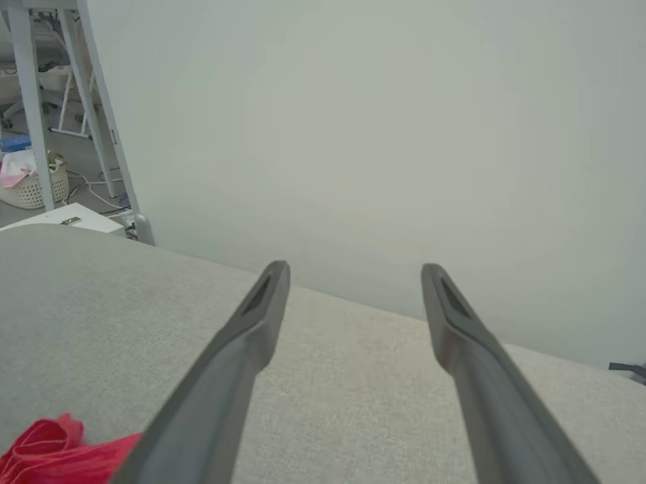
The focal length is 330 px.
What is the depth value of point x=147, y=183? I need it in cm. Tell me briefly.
Roughly 82.6 centimetres.
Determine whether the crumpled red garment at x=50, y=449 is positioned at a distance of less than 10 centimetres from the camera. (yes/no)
No
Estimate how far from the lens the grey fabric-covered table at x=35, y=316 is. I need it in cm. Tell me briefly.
Looks like 40.7 centimetres.
